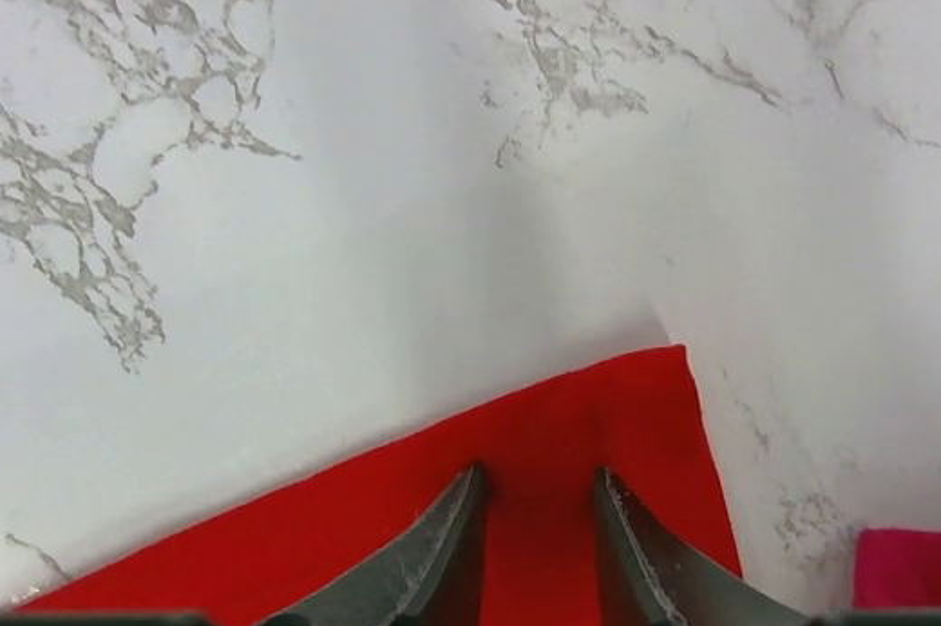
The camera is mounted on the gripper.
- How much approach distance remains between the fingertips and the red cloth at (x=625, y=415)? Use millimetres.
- 14 millimetres
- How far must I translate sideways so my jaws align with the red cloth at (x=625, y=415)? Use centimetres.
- right 1.9 centimetres
